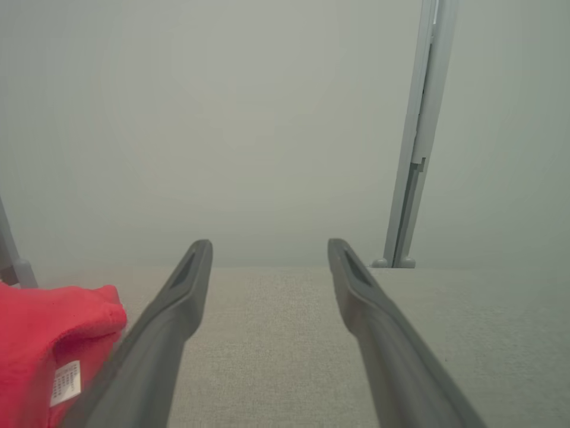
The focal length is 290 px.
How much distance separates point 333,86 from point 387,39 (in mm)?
135

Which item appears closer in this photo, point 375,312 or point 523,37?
point 375,312

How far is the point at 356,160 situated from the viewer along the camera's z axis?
671 mm

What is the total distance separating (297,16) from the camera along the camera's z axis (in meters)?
0.58

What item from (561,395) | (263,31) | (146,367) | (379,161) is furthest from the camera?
(379,161)

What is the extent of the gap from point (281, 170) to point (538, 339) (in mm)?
515

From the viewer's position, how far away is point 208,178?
2.183 feet

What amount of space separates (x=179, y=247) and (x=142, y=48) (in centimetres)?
43.4

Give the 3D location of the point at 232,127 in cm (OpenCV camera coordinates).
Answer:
(-11.3, -18.6, 63.5)

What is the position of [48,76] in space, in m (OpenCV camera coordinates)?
(-0.485, -0.284, 0.578)

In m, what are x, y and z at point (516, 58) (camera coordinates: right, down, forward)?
(0.479, -0.322, 0.613)

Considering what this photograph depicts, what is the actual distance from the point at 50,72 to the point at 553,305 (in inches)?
37.00

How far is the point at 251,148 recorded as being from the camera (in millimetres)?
651

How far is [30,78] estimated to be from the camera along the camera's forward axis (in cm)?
57.6

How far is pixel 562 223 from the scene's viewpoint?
0.73 m

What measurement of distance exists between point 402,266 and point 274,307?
53.3 centimetres

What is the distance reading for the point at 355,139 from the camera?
0.66 m

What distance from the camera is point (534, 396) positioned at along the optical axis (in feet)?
0.77

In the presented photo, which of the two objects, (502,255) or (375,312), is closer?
(375,312)

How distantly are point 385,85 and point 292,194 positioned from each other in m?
0.30

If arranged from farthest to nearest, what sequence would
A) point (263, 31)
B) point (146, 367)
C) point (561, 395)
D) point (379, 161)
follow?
point (379, 161)
point (263, 31)
point (561, 395)
point (146, 367)

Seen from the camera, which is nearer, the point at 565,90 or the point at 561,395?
the point at 561,395

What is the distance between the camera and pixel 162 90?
1.979ft
